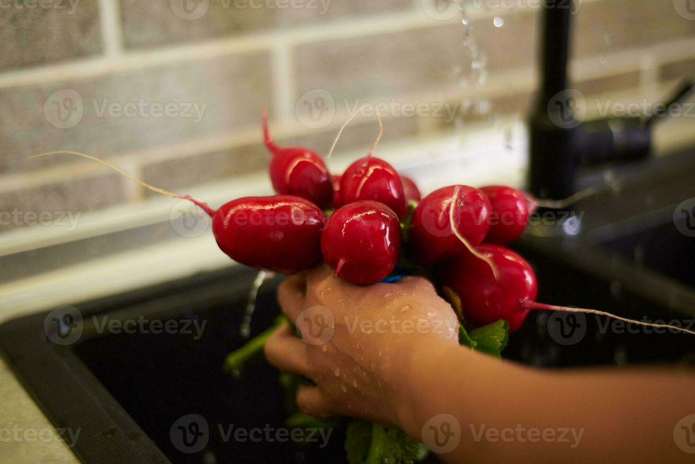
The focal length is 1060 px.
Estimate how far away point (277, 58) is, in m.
0.583
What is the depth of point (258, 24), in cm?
56.8
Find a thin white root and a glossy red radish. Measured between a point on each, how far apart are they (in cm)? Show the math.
Thin white root: pixel (463, 238), depth ≈ 40.5 cm
Glossy red radish: pixel (258, 227), depth ≈ 40.4 cm
Gap across the image ≈ 7.9 cm
Depth gap = 40.5 − 40.4 = 0.1 cm
Distance = √(gap across the image² + depth gap²) = √(7.9² + 0.1²) = 7.9 cm
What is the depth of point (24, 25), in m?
0.498
